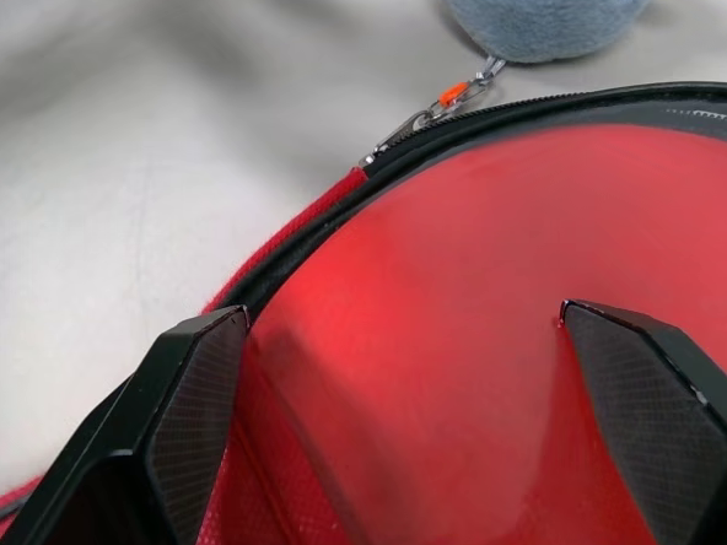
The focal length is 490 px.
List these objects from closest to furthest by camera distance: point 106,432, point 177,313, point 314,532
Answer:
point 106,432 < point 314,532 < point 177,313

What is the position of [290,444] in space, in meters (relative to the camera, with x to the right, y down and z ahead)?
(-0.014, 0.034, 0.094)

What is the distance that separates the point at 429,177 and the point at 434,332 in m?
0.04

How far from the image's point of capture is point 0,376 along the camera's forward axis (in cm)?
12.3

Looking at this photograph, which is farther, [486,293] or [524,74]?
[524,74]

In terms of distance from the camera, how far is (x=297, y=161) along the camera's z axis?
6.06 inches

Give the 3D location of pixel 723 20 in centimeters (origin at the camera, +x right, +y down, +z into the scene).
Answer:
(12.4, -8.7, 16.9)

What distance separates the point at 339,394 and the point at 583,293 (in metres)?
0.06

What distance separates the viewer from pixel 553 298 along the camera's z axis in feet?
0.35

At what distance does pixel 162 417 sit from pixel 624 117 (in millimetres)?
140

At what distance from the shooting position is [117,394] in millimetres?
66

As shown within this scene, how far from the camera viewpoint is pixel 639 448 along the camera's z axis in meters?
0.08

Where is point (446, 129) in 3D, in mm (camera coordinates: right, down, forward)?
(23, -39, 133)

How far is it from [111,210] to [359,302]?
0.305ft

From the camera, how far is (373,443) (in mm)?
95

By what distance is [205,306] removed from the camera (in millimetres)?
119

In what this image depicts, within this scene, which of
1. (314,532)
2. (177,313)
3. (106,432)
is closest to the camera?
(106,432)

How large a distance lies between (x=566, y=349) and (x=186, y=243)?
0.347 ft

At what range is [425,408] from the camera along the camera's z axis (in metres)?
0.10

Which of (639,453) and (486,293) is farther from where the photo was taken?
(486,293)

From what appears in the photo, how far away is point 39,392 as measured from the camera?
0.393 feet

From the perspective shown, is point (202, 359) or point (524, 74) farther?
point (524, 74)
